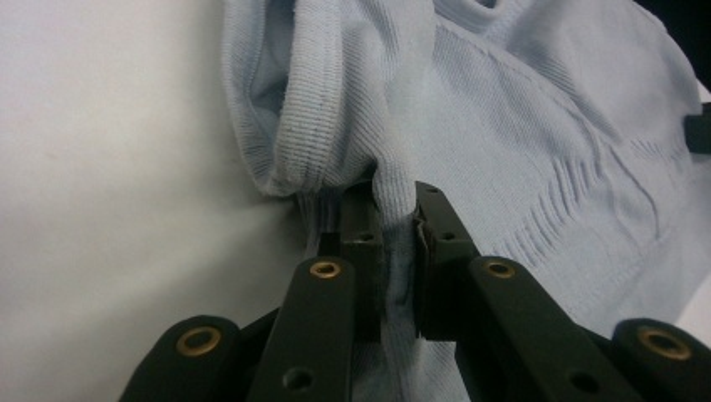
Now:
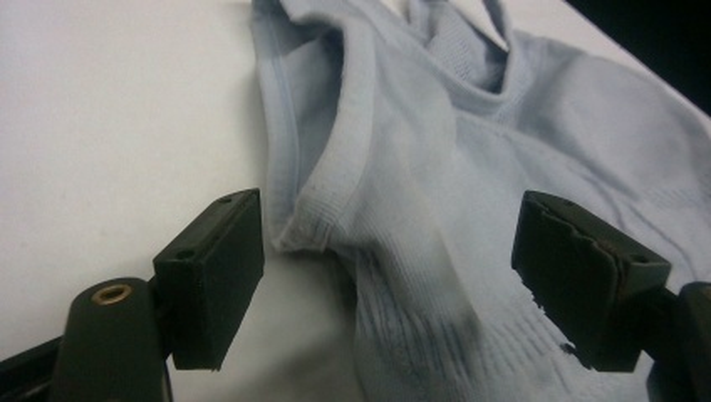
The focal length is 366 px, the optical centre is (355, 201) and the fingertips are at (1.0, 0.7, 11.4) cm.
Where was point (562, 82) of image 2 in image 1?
[562, 5]
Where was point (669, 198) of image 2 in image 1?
[644, 149]
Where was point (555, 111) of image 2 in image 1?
[550, 36]
